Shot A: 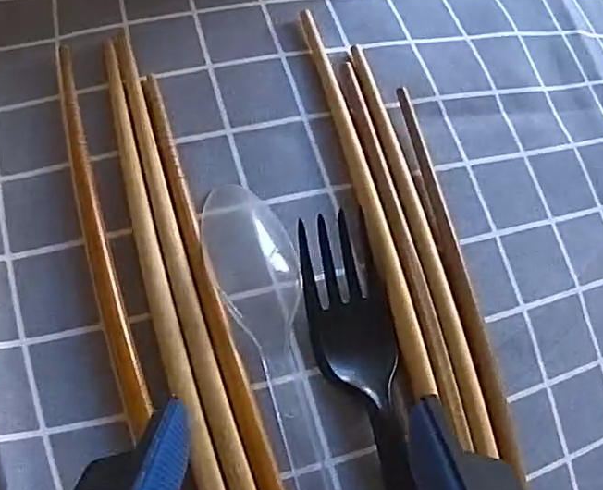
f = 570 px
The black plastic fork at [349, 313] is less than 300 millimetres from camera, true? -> Yes.
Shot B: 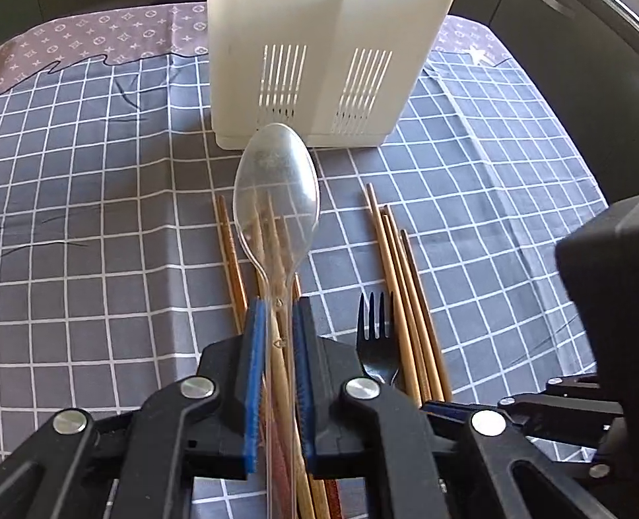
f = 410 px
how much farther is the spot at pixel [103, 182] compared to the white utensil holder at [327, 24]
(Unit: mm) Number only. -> 59
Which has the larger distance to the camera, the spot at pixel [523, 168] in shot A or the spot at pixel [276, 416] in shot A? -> spot at pixel [523, 168] in shot A
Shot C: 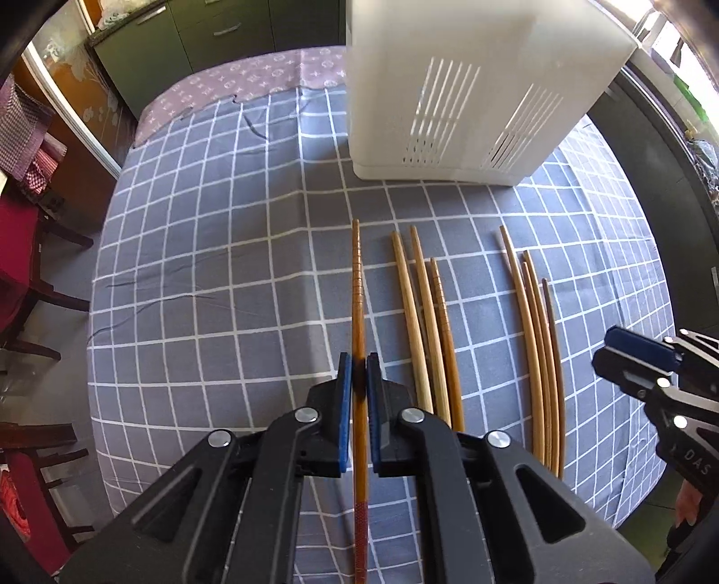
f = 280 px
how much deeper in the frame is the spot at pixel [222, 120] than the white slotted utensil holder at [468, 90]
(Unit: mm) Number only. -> 93
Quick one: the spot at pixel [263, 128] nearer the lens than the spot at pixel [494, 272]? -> No.
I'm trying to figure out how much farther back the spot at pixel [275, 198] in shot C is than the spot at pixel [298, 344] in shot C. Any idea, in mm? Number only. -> 23
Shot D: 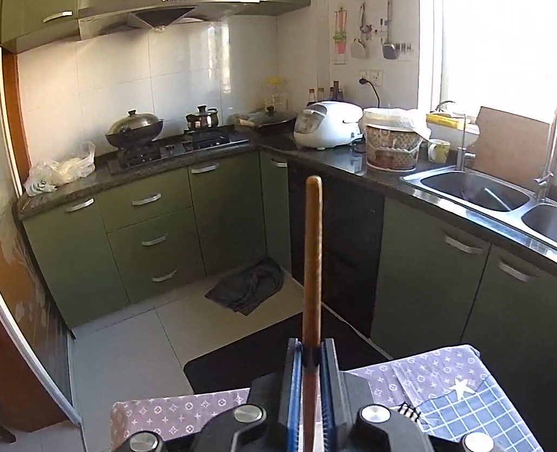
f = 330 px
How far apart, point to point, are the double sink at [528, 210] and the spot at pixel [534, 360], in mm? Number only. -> 463
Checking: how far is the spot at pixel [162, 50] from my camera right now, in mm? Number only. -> 1778
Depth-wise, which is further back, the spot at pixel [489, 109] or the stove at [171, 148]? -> stove at [171, 148]
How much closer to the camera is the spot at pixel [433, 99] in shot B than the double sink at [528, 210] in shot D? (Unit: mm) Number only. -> 473
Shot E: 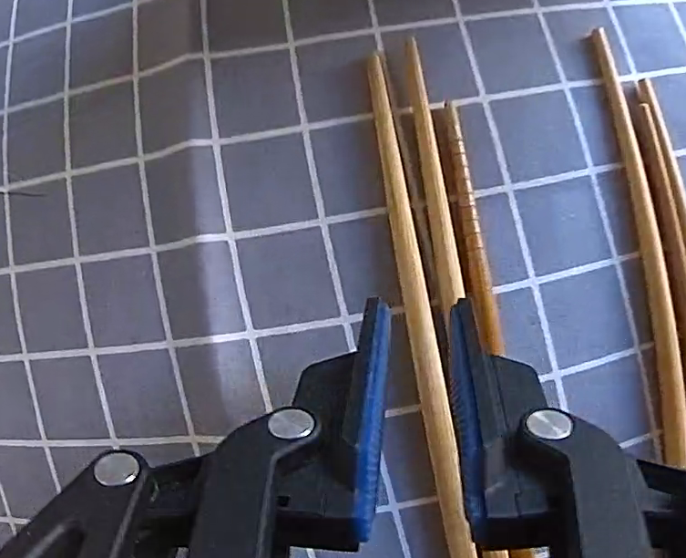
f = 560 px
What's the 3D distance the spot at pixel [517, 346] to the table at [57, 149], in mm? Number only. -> 153
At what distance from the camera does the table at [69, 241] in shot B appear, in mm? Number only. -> 228
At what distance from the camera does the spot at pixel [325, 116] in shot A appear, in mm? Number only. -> 195
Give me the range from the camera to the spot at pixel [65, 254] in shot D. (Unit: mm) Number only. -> 1397
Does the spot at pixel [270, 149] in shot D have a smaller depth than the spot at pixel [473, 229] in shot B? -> No.
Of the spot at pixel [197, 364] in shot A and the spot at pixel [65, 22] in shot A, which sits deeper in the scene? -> spot at pixel [65, 22] in shot A
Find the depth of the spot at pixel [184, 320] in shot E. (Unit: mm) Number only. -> 156
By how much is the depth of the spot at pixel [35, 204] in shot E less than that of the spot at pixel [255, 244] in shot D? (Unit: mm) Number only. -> 1846
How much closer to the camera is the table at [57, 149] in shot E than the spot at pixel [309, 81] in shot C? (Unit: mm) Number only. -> 42
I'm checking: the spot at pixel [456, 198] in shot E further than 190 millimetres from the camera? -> No.
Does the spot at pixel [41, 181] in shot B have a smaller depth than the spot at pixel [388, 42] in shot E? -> No.
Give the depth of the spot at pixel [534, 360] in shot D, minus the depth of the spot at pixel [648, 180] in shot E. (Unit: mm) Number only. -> 495
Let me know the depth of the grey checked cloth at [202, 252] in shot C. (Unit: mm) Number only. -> 156
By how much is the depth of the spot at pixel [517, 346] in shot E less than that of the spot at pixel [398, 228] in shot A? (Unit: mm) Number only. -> 32
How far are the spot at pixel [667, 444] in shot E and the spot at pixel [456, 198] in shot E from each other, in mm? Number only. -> 99
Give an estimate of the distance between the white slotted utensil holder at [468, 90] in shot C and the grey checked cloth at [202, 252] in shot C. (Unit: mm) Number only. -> 176
